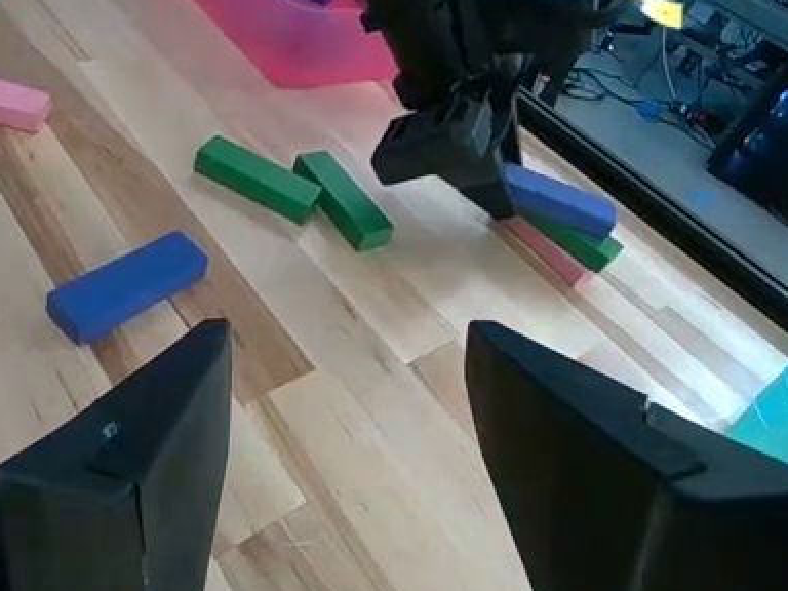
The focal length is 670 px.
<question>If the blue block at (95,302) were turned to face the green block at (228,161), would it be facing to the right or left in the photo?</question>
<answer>right</answer>
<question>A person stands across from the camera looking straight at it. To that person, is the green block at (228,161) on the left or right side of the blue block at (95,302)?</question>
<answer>left</answer>
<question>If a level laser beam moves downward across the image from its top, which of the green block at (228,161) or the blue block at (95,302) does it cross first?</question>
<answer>the green block</answer>
